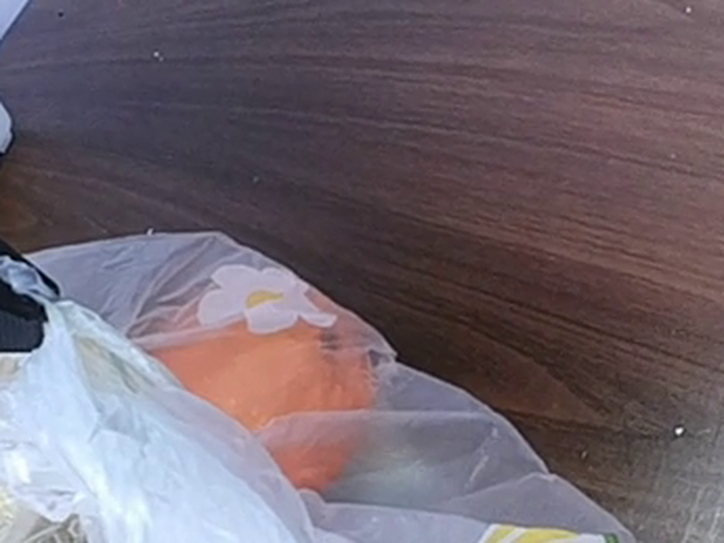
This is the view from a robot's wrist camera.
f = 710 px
How far into the scene is the point at [175, 82], counting from the camera, in inches? No need to be exact.
17
Estimate the real-world distance between the point at [183, 131] and the point at [689, 281]. Measure in inches. No need to be exact.
11
Quick one: depth of the point at [689, 281], in inches? No need to be exact.
9
quick q: the point at [267, 193] farther from cam than the point at [210, 97]?
No
Range to the point at [412, 118], in inches? No need to be exact.
13
